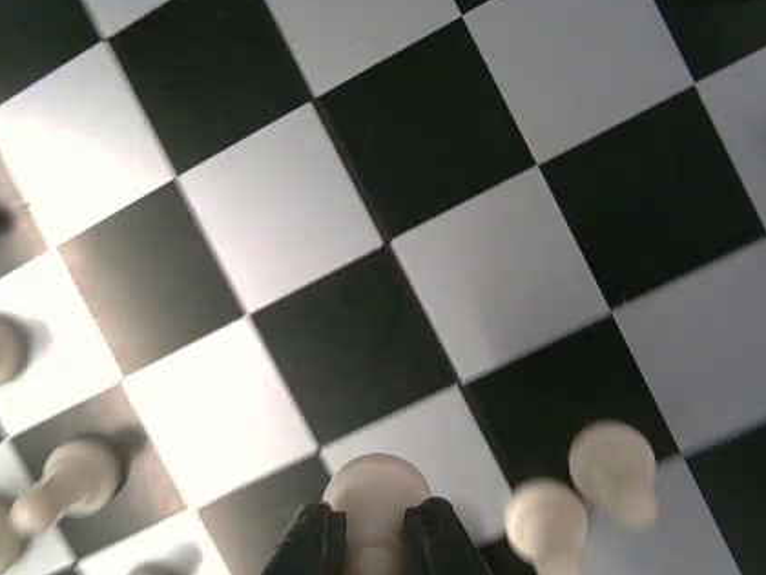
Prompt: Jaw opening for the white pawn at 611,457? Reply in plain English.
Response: In reality, the white pawn at 611,457 is 1.5 centimeters wide.

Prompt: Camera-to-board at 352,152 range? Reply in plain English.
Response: Measured from the camera, the board at 352,152 is 14.0 centimeters away.

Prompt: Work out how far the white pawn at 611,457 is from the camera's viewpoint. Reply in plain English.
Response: The white pawn at 611,457 lies at roughly 13.0 centimeters from the camera.

